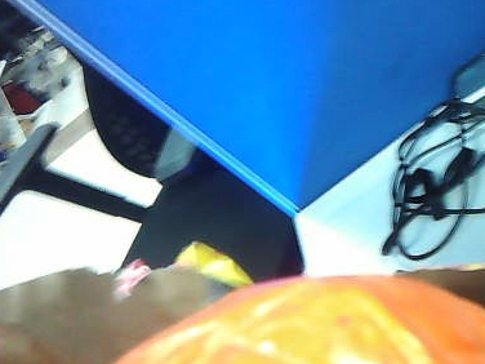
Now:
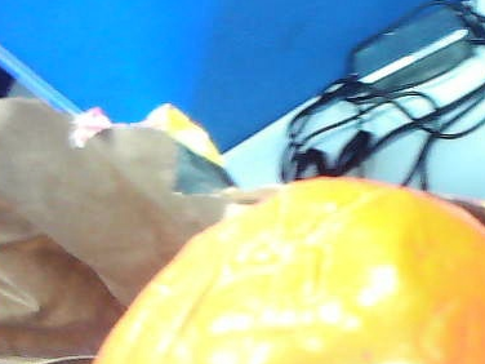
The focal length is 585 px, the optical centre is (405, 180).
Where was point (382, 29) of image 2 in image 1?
[482, 49]
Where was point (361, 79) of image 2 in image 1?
[463, 99]
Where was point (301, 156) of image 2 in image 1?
[409, 177]
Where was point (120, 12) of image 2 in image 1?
[249, 60]
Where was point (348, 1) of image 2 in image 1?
[446, 29]
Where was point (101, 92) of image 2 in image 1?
[237, 131]
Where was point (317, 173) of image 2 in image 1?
[425, 192]
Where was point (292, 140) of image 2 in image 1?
[401, 162]
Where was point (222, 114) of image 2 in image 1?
[339, 143]
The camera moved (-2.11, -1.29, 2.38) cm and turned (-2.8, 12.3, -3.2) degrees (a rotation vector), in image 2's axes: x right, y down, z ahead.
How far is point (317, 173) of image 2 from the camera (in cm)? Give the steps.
Same point in image 1: (425, 192)
Lens distortion: small
Without the rotation = (425, 192) rotated by (2.8, -12.3, 3.2) degrees = (298, 161)
Disparity in x = 298 - 317 = -19 px
Pixels from centre = 298 - 405 = -107 px
Depth = (focal length * move right - pixels from centre * move ahead) / disparity = (585 * (-2.11) - (-107) * 2.38) / (-19) = (-1234.35 - (-254.66)) / (-19) = -979.69 / (-19) = 51.6 cm
